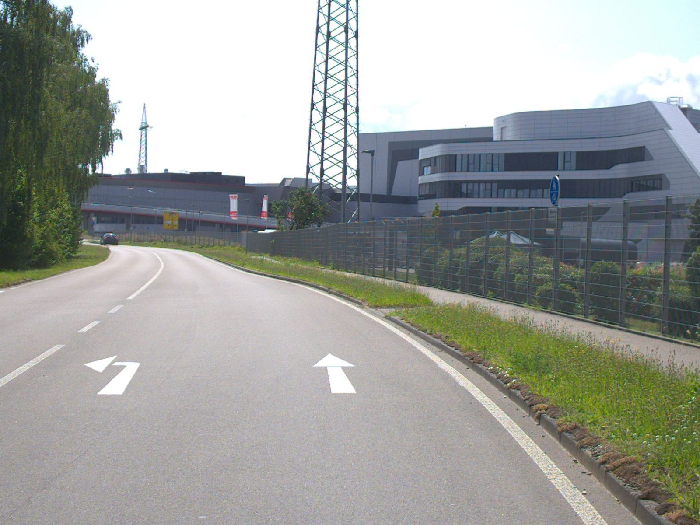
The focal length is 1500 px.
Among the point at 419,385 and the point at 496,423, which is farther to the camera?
the point at 419,385

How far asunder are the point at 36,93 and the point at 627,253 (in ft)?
116

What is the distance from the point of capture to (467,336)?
20.2 meters

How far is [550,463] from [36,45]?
48.7 metres

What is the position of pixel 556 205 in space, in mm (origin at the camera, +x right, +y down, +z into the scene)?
(4277, -1170, 31122)

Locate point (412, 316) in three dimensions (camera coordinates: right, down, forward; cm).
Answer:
(108, 94, 2608)

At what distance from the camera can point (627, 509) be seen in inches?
331

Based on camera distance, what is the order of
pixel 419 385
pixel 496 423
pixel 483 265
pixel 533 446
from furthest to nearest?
1. pixel 483 265
2. pixel 419 385
3. pixel 496 423
4. pixel 533 446

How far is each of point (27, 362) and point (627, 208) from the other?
11.5 metres

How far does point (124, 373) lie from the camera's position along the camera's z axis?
1671 cm

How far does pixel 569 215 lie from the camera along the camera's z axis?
3037 centimetres

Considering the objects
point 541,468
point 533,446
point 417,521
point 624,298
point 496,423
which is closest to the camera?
point 417,521

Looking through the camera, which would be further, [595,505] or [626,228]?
[626,228]

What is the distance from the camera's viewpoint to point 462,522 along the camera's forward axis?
26.1ft

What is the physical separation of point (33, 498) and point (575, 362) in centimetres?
777

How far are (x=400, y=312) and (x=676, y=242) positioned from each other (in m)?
7.00

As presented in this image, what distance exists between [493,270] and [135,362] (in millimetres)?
20987

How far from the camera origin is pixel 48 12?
5883cm

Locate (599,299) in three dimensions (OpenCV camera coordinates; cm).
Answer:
(452, 66, 2720)

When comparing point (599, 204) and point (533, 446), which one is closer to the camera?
point (533, 446)

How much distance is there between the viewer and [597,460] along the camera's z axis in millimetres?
9821

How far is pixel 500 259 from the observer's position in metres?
37.1

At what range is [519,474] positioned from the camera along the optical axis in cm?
963
